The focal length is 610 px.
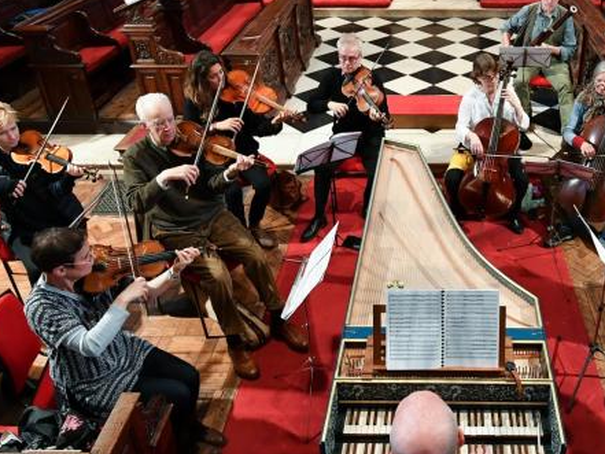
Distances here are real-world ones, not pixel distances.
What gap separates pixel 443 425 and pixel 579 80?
473 cm

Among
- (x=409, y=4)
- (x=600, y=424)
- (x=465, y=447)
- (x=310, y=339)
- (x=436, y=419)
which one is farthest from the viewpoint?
(x=409, y=4)

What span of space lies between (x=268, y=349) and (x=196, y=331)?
49cm

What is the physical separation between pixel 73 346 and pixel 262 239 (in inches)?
83.7

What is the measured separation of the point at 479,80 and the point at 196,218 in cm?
197

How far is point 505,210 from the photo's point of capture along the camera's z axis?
4205mm

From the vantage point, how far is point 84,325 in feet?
8.76

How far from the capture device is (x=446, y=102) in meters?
5.54

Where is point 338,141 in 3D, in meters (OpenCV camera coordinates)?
(0.23, -0.54, 3.84)

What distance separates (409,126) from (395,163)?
2244 mm

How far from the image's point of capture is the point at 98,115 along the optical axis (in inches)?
250

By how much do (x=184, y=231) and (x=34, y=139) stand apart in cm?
109

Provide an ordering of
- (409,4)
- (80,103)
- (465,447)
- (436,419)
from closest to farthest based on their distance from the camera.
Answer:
1. (436,419)
2. (465,447)
3. (80,103)
4. (409,4)

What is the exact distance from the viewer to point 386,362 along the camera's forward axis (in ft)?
8.08

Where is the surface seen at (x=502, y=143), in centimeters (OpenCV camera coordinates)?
(134, -55, 390)

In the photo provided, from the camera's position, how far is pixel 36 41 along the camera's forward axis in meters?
5.86

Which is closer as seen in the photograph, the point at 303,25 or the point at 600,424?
the point at 600,424

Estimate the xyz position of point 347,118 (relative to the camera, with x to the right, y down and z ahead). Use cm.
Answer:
(32, -76, 424)

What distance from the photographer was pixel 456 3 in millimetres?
8493

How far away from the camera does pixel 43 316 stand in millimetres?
2571

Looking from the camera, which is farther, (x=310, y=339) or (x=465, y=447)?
(x=310, y=339)

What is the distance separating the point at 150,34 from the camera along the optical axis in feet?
17.8

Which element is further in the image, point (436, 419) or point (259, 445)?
point (259, 445)
